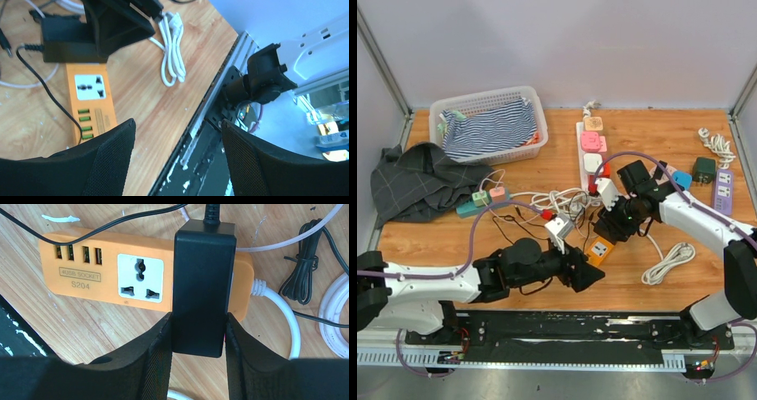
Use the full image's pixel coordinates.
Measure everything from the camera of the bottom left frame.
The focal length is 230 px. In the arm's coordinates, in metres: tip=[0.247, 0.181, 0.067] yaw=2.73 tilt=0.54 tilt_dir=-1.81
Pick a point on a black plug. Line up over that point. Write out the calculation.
Black plug: pixel (203, 277)
Where the gripper would land: (199, 316)
Gap right in the image: about 0.006 m
Gap up in the image: about 0.034 m
Image right, in the arm's axes = (cos(yaw), sin(yaw)) = (cos(2.73), sin(2.73)) = (-0.916, 0.400)
Image up, in the arm's axes = (-sin(yaw), cos(yaw)) = (-0.400, -0.916)
Move = gap right * image right + gap up * image up = 0.006 * (-0.916, 0.400) + 0.034 * (-0.400, -0.916) = (-0.019, -0.029) m
Goal = tip + move = (0.247, 0.181) + (-0.019, -0.029) = (0.228, 0.152) m
Length of the move = sqrt((-0.019)^2 + (-0.029)^2) = 0.035 m
Lined up already (within 0.02 m)? 0.035 >= 0.02, so no
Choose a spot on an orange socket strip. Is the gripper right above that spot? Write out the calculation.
Orange socket strip: pixel (102, 272)
Where the gripper would land: (199, 316)
Gap right in the image: about -0.075 m
Gap up in the image: about 0.022 m
Image right, in the arm's axes = (cos(yaw), sin(yaw)) = (cos(2.73), sin(2.73)) = (-0.916, 0.400)
Image up, in the arm's axes = (-sin(yaw), cos(yaw)) = (-0.400, -0.916)
Move = gap right * image right + gap up * image up = -0.075 * (-0.916, 0.400) + 0.022 * (-0.400, -0.916) = (0.060, -0.050) m
Goal = tip + move = (0.247, 0.181) + (0.060, -0.050) = (0.307, 0.131) m
Length of the move = sqrt(0.060^2 + (-0.050)^2) = 0.078 m
Lined up (within 0.02 m)? 0.078 >= 0.02, so no
